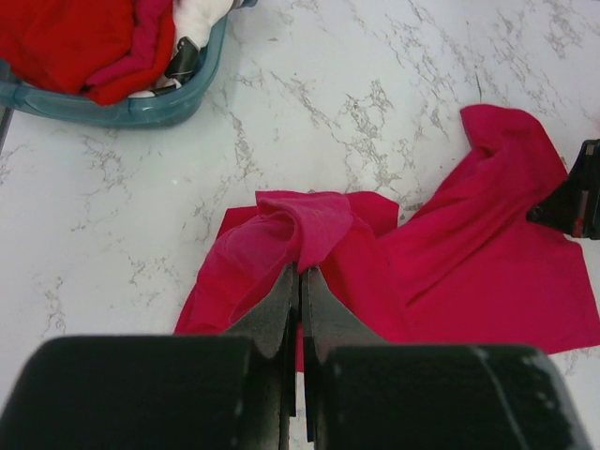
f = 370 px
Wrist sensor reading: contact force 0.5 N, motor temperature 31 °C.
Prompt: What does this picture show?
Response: A black gripper is pinching a bright pinkish-red cloth on a white marbled surface, with a teal container of fabric at the top left and another black device touching the cloth at the right.

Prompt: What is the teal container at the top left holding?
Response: It is holding a pile of red, dark pink and white cloth items.

Prompt: Tell me the distance from the camera to the teal basket near (122, 111).
Response: around 343 mm

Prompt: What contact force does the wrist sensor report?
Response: The wrist sensor reports a contact force of 0.5 N.

Prompt: Give the depth of pixel (257, 127) relative to the camera.
Response: around 450 mm

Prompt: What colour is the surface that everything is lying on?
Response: The surface is white with grey, marble-like veining.

